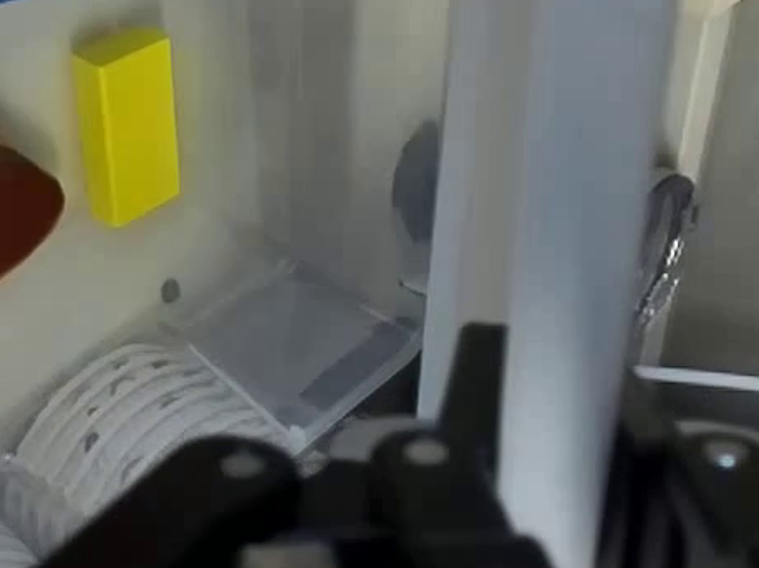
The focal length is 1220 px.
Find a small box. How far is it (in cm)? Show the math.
Pixel: (125, 63)
Edge pixels: (118, 32), (140, 216)
Span in pixels = sqrt((140 - 118)**2 + (216 - 32)**2) = 185 px
True span ~ 6.1 cm
Depth = focal length * true span / span in pixels = 1220 * 6.1 / 185 = 40.2 cm
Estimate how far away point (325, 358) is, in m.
0.504
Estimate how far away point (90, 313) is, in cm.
42.7
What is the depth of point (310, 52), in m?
0.461
